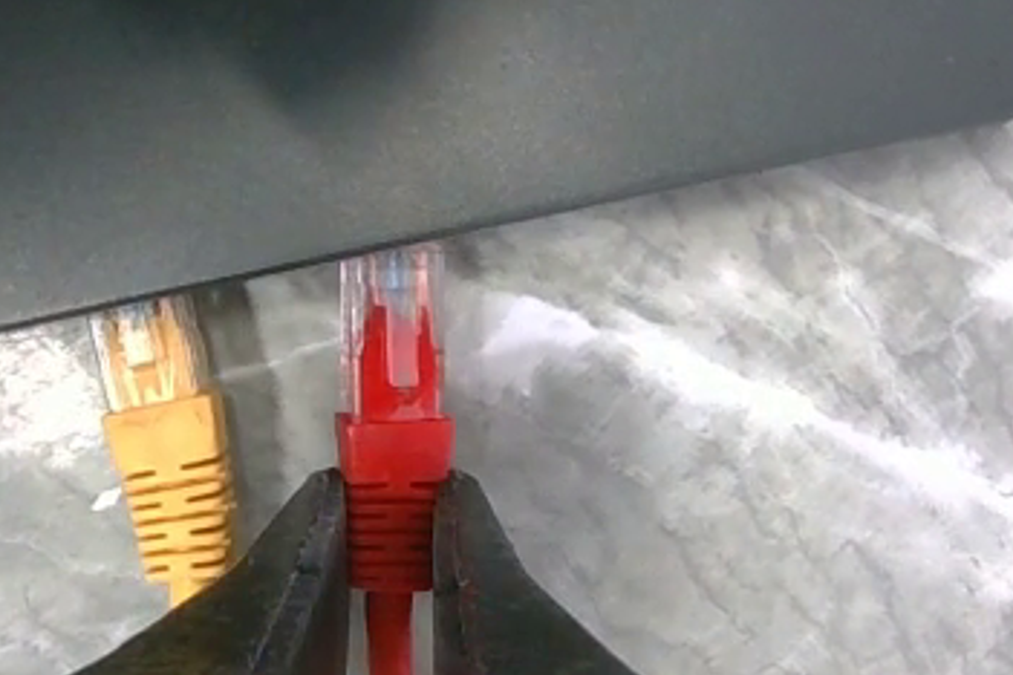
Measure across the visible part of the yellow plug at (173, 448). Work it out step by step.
Physical size ≈ 1.4 cm
Edge pixels: (117, 465), (225, 433)
Size in the image = √((225 - 117)² + (465 - 433)²) = 113 px
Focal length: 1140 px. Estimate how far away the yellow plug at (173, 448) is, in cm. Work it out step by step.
Depth = focal length · physical size / size in the image = 1140 · 1.4 / 113 = 14.1 cm
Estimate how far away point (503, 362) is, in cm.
15.2
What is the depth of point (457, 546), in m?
0.114
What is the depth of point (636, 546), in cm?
15.5
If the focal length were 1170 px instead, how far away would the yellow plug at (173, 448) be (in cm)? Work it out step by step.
Depth = focal length · physical size / size in the image = 1170 · 1.4 / 113 = 14.5 cm
